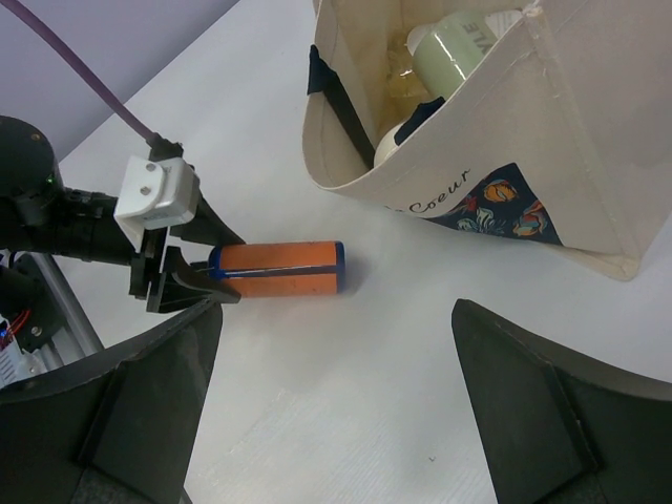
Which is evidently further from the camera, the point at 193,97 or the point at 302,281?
the point at 193,97

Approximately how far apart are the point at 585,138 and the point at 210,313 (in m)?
0.26

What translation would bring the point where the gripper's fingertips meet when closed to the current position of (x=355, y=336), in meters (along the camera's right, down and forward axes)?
(0.017, 0.061, 0.267)

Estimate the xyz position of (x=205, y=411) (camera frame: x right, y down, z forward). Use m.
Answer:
(-0.143, 0.163, 0.432)

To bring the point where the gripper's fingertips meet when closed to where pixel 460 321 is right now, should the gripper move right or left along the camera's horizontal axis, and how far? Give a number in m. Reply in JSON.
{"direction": "right", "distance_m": 0.044}

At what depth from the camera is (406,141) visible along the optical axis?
0.24 m

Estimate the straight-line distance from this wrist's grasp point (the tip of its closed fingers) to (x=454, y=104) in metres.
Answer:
0.15

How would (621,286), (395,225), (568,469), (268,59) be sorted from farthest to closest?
(268,59) → (395,225) → (621,286) → (568,469)

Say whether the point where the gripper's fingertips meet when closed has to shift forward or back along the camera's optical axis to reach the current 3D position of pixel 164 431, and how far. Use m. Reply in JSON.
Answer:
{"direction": "back", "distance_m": 0.045}

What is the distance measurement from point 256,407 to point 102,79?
0.76 meters

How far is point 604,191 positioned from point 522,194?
0.06 metres

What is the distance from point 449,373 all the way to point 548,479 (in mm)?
298

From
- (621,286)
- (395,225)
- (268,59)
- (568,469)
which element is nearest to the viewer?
(568,469)

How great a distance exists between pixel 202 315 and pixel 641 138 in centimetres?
32.3

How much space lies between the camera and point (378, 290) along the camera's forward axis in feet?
1.42

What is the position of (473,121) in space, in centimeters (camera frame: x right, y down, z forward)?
(8.2, -8.4, 25.3)

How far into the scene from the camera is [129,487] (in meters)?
0.09

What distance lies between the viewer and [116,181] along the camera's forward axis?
70.4 centimetres

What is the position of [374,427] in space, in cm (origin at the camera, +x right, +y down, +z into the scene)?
(3.1, 15.3, 36.7)

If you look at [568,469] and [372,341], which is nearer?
[568,469]

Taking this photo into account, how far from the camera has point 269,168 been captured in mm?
584

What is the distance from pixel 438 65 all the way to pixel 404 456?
32.8 cm

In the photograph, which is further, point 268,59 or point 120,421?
point 268,59

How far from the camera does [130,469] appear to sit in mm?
88

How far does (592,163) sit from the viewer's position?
0.28m

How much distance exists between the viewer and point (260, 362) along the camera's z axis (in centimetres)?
43.8

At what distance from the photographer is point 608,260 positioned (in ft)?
1.19
